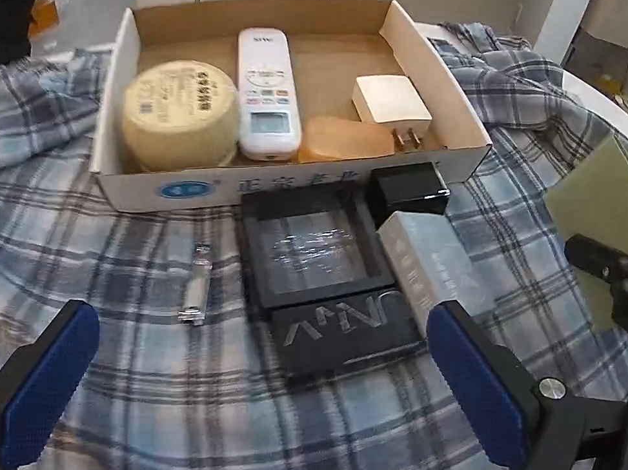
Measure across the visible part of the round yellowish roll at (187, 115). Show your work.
True size ~ 6.7 cm
Edge pixels: (122, 119), (239, 112)
Size in the image = sqrt((239 - 122)**2 + (119 - 112)**2) = 117 px
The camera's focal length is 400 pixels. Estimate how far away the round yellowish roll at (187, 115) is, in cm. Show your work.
Depth = focal length * true size / size in the image = 400 * 6.7 / 117 = 22.9 cm
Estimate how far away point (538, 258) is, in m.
0.214
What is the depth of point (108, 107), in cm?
22.6
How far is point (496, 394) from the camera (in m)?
0.065
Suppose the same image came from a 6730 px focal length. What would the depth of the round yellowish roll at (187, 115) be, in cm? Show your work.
Depth = focal length * true size / size in the image = 6730 * 6.7 / 117 = 385.4 cm
